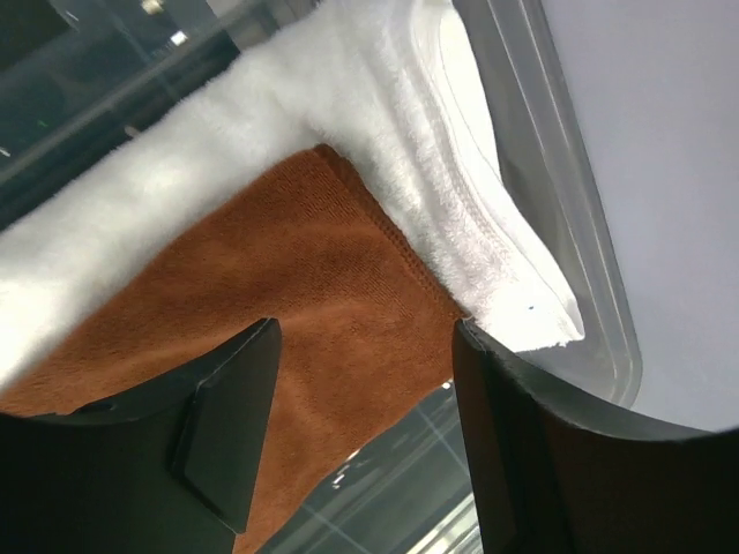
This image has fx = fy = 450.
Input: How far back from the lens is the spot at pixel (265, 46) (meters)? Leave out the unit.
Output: 0.18
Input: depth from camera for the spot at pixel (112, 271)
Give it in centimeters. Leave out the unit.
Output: 18
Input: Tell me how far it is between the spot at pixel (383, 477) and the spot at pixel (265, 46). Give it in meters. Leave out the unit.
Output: 0.29
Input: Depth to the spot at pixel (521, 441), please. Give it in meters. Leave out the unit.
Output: 0.08
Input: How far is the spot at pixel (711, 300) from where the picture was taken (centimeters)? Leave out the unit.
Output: 20
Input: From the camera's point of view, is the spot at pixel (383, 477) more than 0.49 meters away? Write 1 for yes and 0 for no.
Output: 0
